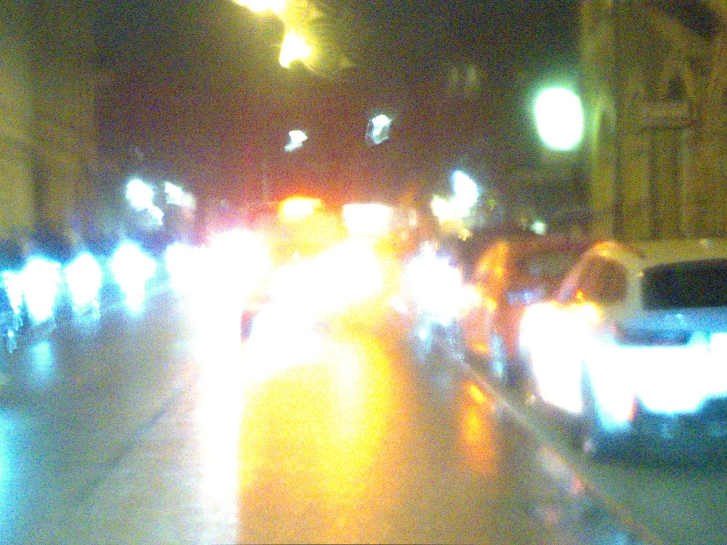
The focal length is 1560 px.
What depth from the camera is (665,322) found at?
10.1m

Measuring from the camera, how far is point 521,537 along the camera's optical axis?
27.3 feet

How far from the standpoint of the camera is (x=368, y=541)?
8094 millimetres

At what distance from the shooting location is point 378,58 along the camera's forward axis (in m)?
77.8

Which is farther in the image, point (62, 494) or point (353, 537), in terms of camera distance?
point (62, 494)

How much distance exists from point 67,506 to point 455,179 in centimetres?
5929

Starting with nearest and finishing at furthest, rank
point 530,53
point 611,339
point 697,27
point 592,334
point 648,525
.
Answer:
point 648,525 → point 611,339 → point 592,334 → point 697,27 → point 530,53

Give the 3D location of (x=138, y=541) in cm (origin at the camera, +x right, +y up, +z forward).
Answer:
(-116, -138, 804)

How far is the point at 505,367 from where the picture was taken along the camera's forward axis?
618 inches

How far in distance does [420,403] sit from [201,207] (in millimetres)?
51649

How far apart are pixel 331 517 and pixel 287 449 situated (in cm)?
282

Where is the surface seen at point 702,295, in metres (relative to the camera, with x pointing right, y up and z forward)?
(2.19, -0.15, 10.08)

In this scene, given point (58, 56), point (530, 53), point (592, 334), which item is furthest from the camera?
point (58, 56)

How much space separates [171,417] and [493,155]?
4984 cm

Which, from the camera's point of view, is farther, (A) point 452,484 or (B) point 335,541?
(A) point 452,484

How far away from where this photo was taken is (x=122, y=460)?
11125 millimetres

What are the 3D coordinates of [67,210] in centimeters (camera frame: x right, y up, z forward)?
(-1055, 220, 5534)

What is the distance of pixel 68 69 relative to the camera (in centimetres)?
5530

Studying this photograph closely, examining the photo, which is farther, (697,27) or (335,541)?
(697,27)

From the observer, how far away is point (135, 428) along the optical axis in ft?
40.8

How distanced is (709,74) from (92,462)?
46.8ft

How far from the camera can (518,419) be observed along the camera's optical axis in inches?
512

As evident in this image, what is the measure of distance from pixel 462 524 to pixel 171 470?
2.55m
